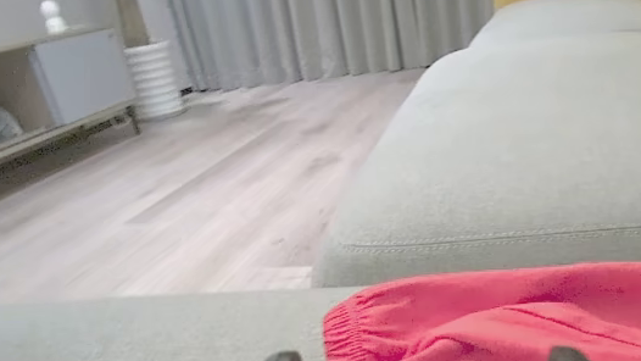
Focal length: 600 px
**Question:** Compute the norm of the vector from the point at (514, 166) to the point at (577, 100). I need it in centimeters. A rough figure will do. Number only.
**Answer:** 23

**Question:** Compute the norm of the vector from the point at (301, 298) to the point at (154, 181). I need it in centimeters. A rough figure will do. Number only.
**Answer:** 196

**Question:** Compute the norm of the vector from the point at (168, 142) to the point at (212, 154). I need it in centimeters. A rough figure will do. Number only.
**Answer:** 45

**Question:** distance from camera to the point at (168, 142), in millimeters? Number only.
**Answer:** 2896

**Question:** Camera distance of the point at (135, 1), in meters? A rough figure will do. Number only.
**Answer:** 3.44

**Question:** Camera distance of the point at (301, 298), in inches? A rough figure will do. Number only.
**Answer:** 16

